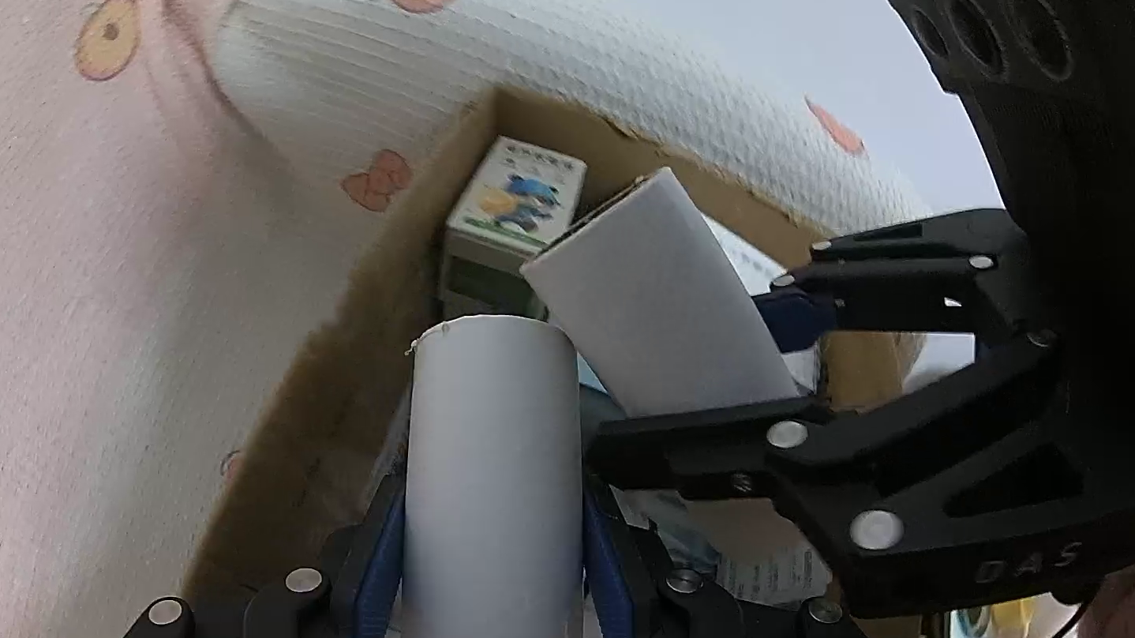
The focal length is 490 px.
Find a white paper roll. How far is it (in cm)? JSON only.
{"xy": [491, 585], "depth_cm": 9.2}
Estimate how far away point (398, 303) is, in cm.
17.7
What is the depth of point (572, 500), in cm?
10.6
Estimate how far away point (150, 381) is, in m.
0.246
